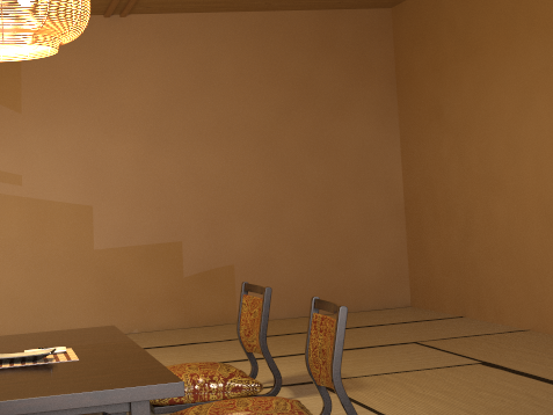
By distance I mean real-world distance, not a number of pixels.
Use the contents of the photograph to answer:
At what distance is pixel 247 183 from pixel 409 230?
1422mm

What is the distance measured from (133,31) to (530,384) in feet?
14.7

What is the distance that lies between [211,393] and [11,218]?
11.6ft

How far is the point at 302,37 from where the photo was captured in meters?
8.44

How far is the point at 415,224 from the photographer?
8462 millimetres

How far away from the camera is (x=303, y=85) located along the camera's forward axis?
332 inches

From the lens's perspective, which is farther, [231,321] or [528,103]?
[231,321]

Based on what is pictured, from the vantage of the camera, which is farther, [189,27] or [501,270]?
[189,27]

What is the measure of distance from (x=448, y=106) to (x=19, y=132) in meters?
3.25

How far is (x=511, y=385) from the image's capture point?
4.94m

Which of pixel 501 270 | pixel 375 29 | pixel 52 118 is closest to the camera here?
pixel 501 270

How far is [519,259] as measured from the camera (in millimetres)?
6861

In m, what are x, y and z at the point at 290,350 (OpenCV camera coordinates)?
(0.09, 0.91, 6.54)

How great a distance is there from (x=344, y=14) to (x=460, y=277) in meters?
2.41

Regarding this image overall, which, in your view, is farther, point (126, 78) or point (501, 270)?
point (126, 78)

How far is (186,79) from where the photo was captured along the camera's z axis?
26.8ft

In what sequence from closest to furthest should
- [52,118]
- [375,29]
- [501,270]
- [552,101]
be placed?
[552,101]
[501,270]
[52,118]
[375,29]

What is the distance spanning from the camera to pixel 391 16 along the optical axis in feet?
28.4

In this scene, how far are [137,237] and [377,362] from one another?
9.25ft

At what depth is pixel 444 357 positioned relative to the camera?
5.89m

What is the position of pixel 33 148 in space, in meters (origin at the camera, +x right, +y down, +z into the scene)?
(-1.87, -0.45, 7.83)

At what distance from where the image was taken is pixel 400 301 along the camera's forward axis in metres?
8.64

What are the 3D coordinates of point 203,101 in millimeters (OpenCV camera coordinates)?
(-585, -846, 8202)
